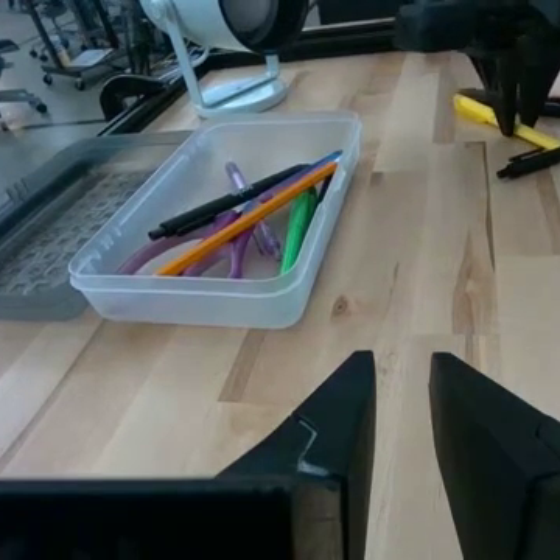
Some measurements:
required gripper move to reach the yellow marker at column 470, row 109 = Right by 8.8 cm; up by 4.9 cm; forward by 36.9 cm
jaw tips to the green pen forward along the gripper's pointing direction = 23.8 cm
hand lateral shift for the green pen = Left by 4.8 cm
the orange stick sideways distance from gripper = Left by 9.6 cm
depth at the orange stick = 29.1 cm
